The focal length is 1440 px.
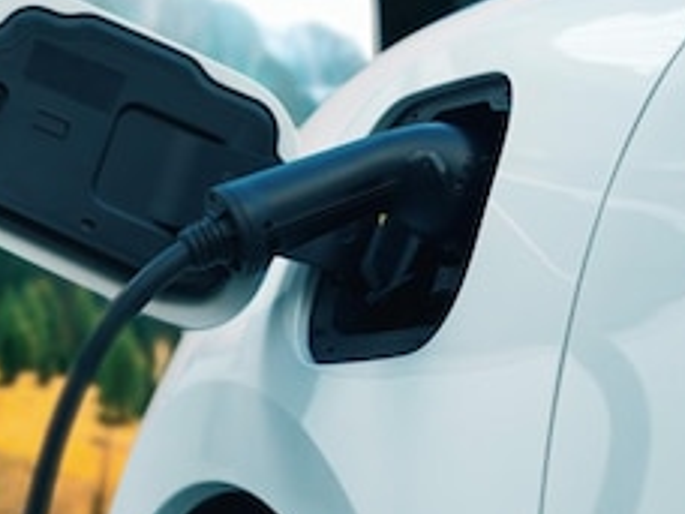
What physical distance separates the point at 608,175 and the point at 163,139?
67cm

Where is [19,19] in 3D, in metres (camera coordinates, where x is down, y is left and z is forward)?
(-0.26, 0.36, 1.56)

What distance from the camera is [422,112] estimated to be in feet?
4.76

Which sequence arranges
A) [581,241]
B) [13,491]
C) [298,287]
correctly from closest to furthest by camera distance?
[581,241] → [298,287] → [13,491]

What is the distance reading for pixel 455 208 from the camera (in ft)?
4.26

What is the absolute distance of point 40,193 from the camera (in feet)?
5.07

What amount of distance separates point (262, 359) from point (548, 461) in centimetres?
51

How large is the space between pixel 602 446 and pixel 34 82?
852 mm

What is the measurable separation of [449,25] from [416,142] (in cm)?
28

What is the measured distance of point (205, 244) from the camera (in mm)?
1303

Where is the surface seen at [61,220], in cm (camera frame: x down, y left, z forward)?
(-4, 30, 154)

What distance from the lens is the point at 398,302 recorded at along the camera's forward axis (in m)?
1.37

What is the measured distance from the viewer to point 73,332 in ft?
166

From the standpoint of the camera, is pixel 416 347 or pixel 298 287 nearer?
pixel 416 347

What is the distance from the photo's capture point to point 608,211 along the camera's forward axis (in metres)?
1.03

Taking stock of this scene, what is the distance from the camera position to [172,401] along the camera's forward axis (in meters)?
1.66

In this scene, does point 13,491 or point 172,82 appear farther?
point 13,491

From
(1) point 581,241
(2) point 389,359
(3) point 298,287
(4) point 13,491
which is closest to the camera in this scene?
(1) point 581,241

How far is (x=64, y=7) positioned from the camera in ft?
5.20

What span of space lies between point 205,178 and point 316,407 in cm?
38

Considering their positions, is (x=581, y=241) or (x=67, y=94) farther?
(x=67, y=94)

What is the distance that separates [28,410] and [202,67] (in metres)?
51.0

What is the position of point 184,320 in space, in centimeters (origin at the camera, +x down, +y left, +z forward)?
(6, 16, 147)
